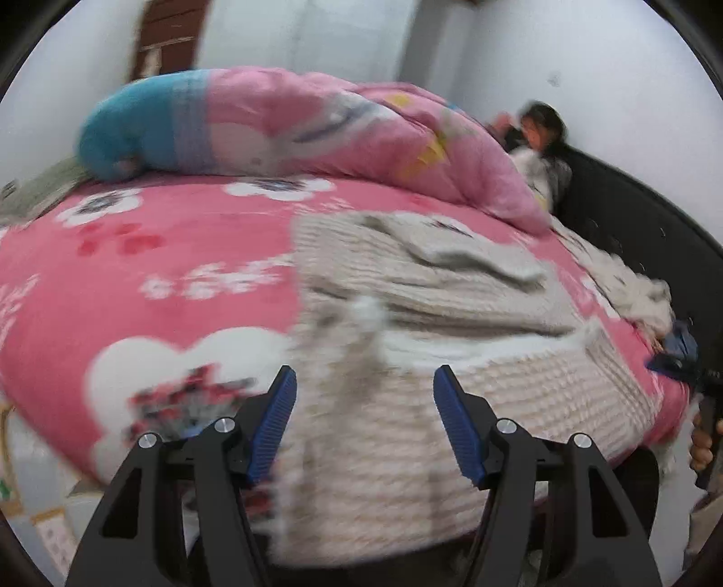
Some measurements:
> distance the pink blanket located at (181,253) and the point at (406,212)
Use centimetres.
45.1 centimetres
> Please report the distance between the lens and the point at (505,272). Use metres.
0.342 metres
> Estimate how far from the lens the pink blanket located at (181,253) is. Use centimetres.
29.6 centimetres
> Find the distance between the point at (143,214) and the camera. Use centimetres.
36.7 centimetres
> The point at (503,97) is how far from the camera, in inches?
54.5 inches
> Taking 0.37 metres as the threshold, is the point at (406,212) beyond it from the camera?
Yes
